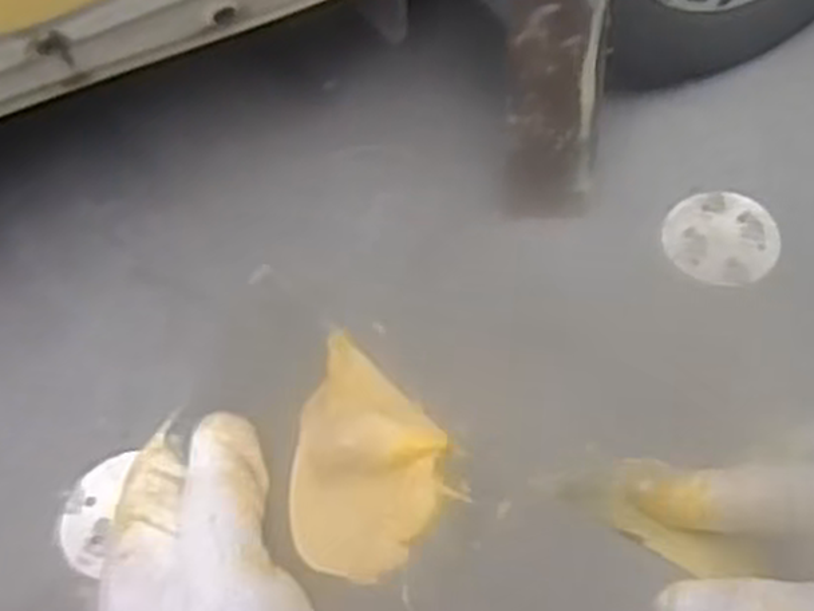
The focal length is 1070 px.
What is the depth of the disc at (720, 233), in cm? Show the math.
Edge pixels: (660, 240), (781, 240)
True span ~ 12.8 cm
Span in the image = 781 - 660 = 121 px
Depth = focal length * true span / span in the image = 1070 * 12.8 / 121 = 113.2 cm
